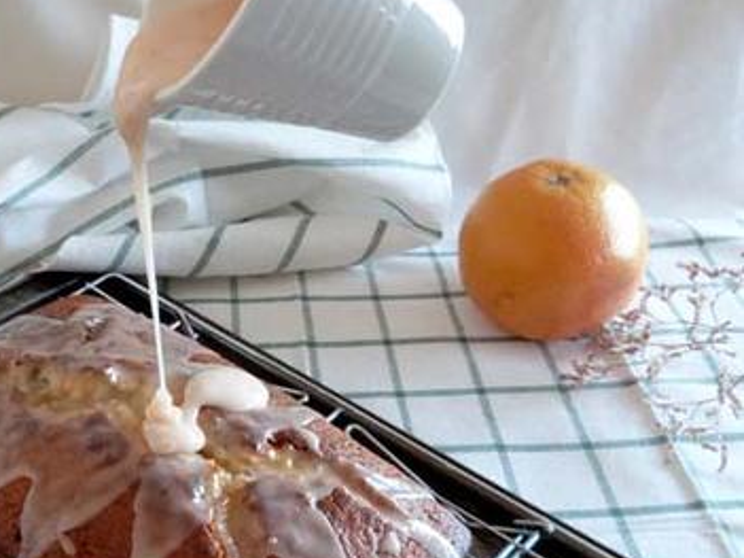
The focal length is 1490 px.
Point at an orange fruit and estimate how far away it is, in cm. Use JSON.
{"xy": [552, 249], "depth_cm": 64.5}
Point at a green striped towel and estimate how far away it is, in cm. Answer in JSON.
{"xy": [81, 196], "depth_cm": 69.5}
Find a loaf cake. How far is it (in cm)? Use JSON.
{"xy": [174, 535], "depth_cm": 46.4}
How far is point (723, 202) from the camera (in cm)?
83.4
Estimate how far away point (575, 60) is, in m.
0.801
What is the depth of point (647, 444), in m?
0.612
